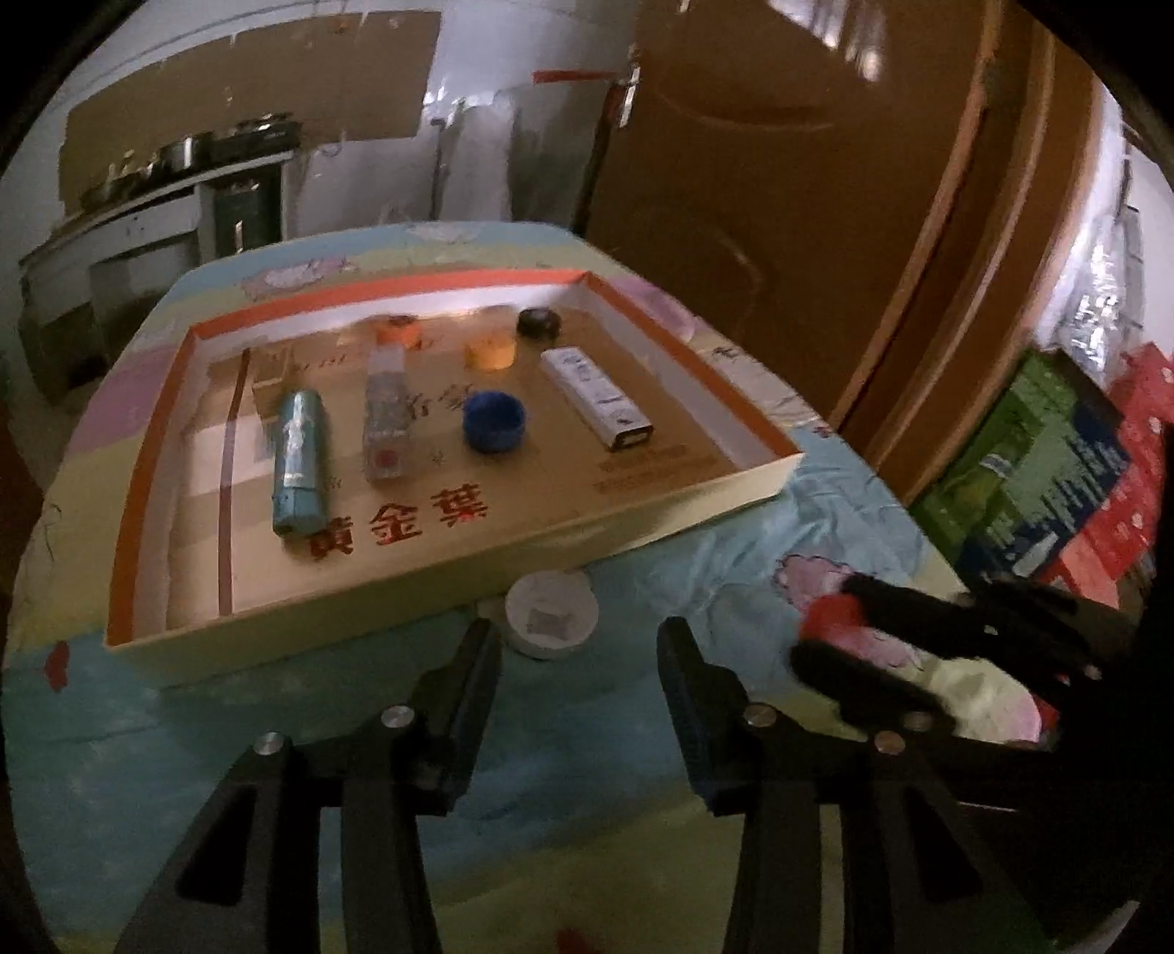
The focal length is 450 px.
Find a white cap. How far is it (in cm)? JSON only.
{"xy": [546, 614], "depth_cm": 14.5}
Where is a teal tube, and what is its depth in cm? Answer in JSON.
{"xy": [298, 459], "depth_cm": 16.0}
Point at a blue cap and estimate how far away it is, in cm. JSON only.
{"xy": [495, 420], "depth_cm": 20.5}
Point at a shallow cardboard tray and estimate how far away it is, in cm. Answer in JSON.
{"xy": [457, 563], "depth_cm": 13.1}
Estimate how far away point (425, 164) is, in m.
1.43
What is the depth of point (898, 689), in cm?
9.4
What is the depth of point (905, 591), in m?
0.12
